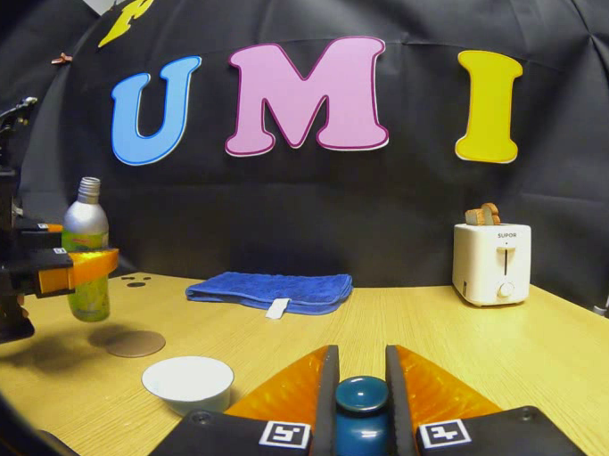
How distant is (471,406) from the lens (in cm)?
6.8

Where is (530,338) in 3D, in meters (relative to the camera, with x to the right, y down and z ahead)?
(0.308, 0.185, 0.282)

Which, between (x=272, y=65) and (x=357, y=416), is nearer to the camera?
(x=357, y=416)

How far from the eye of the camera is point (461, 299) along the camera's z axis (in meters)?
0.525

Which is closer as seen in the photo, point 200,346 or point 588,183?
point 200,346

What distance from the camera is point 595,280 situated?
1.354ft

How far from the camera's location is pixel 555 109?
1.447 feet

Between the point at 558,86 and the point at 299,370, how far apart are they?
2.801 ft

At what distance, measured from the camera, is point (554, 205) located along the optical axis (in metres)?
0.490

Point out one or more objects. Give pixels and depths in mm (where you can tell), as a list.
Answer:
- white teacup [187,382]
- dark blue lid knob [361,418]: 87 mm
- round brown coaster [135,343]: 343 mm
- folded blue cloth [274,290]: 620 mm
- wooden table [555,360]: 206 mm
- cream toaster [497,262]: 425 mm

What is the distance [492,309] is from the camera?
1.414ft

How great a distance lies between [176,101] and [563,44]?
1.128 meters

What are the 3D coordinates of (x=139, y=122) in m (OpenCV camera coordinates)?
(-0.536, -0.360, 0.732)

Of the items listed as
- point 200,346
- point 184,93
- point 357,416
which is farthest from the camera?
point 184,93

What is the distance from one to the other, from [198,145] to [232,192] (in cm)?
18.1

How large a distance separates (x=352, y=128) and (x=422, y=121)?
165 mm

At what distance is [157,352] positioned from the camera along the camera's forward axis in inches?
12.94

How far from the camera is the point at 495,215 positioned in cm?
51.5
